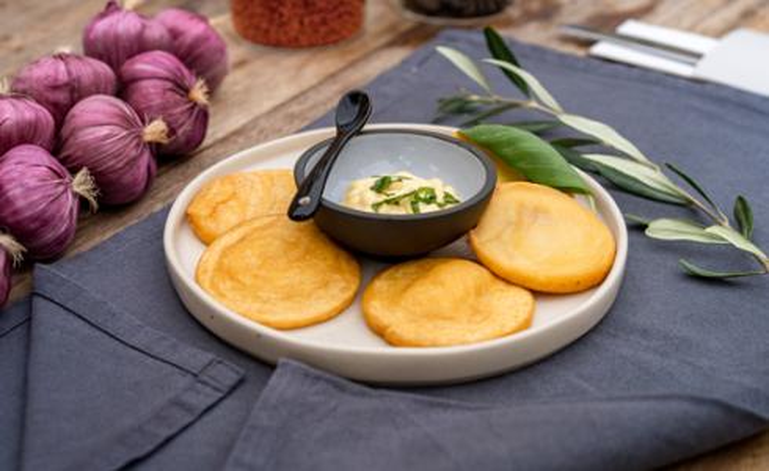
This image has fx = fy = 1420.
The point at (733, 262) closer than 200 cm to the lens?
yep
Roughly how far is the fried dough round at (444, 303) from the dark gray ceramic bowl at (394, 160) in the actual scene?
around 14.8 cm
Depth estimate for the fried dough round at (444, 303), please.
around 76.0 cm
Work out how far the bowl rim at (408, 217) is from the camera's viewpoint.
around 77.0 cm
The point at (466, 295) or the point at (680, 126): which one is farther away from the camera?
the point at (680, 126)
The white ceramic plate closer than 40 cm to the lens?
nope
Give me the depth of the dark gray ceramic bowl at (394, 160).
around 88.0 cm
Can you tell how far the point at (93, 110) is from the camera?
around 89.2 cm
